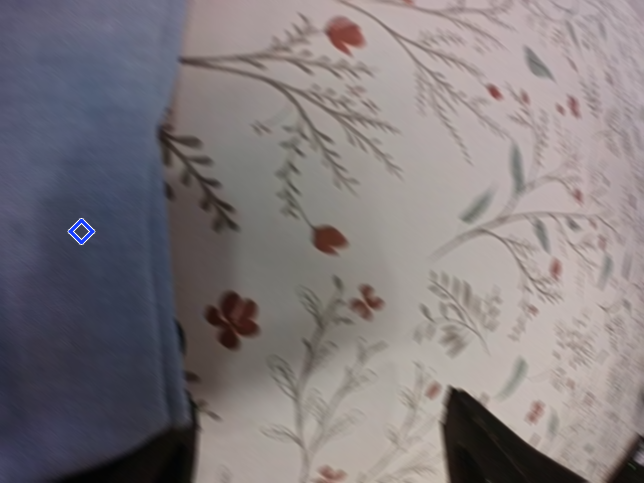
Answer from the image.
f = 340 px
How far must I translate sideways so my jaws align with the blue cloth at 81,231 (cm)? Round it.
6 left
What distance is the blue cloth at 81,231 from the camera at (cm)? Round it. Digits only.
7
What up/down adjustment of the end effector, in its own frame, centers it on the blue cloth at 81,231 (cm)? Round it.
6 up
